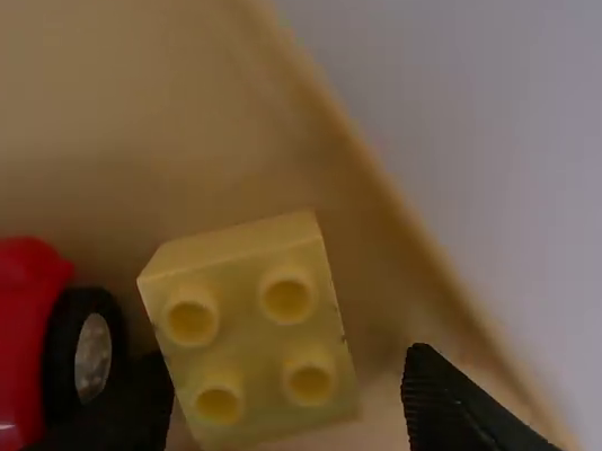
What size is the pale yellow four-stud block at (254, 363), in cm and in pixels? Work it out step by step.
True size ~ 4.0 cm
Opposite edges: (223, 230), (273, 440)
Size in the image = sqrt((273 - 223)**2 + (440 - 230)**2) = 216 px
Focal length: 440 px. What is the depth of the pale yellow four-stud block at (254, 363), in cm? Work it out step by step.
Depth = focal length * true size / size in the image = 440 * 4.0 / 216 = 8.1 cm
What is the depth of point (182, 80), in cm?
8.4
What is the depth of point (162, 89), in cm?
8.5
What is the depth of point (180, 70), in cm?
8.4
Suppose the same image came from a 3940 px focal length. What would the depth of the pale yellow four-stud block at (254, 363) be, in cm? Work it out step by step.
Depth = focal length * true size / size in the image = 3940 * 4.0 / 216 = 73.0 cm
